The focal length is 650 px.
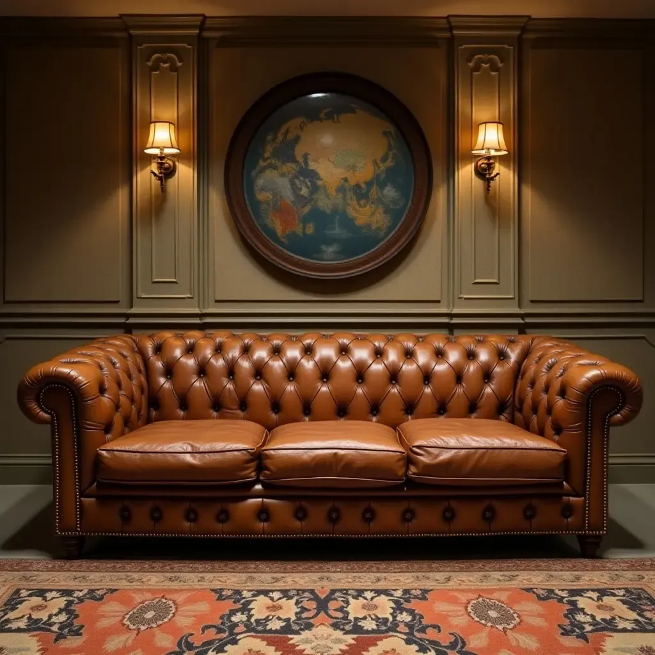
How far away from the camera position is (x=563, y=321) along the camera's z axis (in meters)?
3.43

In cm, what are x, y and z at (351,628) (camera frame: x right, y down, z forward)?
(7, 87, 188)

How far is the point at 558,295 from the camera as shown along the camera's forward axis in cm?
344

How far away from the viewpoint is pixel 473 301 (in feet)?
11.1

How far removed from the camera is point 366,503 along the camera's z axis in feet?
7.87

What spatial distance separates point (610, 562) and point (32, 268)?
9.95 feet

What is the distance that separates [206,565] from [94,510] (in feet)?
1.51

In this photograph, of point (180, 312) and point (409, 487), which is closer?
point (409, 487)

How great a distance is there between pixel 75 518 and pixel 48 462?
121 cm

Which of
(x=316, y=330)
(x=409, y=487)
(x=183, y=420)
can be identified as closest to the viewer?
(x=409, y=487)

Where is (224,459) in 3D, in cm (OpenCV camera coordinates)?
(-37, 48, 234)

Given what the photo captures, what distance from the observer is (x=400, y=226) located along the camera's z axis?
3369 mm

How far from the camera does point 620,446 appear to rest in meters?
3.49

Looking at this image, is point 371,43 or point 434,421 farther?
point 371,43

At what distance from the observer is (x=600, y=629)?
73.4 inches

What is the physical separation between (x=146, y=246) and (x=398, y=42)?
169cm

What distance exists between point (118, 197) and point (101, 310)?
1.97 ft

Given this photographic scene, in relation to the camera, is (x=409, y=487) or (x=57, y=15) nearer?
(x=409, y=487)

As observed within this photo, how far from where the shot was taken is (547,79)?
3412 mm

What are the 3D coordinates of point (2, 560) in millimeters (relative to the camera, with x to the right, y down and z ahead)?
(-1193, 853, 2381)

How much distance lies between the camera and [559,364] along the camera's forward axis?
8.61 feet

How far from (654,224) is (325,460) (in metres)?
2.32

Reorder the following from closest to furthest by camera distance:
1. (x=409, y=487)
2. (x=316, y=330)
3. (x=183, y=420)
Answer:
(x=409, y=487), (x=183, y=420), (x=316, y=330)
